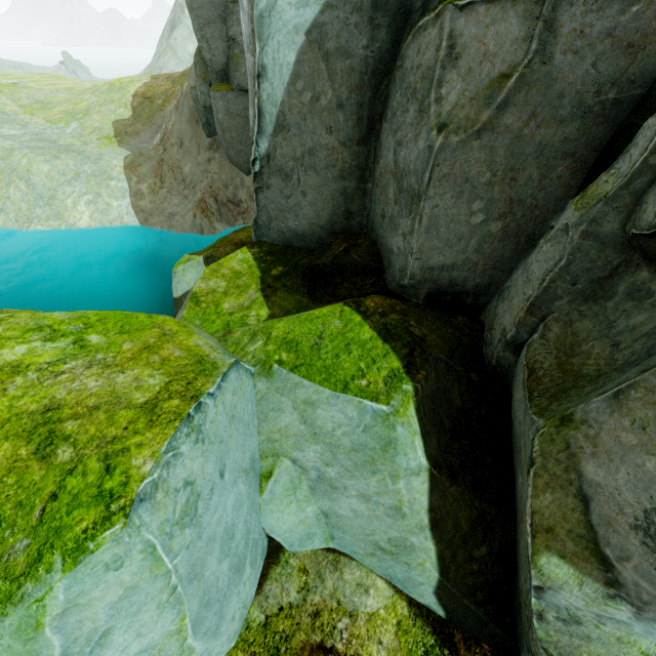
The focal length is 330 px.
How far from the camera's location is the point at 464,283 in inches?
196

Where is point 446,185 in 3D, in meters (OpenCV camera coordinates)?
(1.48, -1.78, 4.09)

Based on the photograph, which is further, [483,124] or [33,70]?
[33,70]

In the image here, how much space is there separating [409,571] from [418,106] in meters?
5.29

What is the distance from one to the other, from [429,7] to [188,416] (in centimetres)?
546

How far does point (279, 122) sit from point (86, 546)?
5.87 metres

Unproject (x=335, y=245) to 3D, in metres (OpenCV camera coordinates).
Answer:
(0.15, -1.62, 6.43)

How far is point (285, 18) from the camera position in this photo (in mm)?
4504

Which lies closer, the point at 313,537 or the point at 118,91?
the point at 313,537

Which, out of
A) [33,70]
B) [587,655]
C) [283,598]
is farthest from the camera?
[33,70]

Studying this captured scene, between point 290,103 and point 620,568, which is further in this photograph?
point 290,103

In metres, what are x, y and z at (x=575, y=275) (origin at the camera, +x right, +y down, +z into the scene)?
(2.38, -0.51, 3.15)

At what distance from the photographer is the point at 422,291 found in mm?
5246

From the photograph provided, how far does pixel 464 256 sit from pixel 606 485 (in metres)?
3.26

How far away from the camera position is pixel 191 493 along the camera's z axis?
2.10 m

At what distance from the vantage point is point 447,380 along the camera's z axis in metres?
3.97

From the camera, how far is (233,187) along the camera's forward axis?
24.4 m

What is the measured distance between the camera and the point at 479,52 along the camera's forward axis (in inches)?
133

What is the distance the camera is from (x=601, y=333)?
301 cm

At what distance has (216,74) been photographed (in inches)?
814

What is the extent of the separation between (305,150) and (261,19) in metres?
1.71

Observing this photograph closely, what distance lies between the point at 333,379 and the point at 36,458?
84.4 inches

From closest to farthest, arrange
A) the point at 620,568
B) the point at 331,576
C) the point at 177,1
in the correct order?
the point at 620,568, the point at 331,576, the point at 177,1
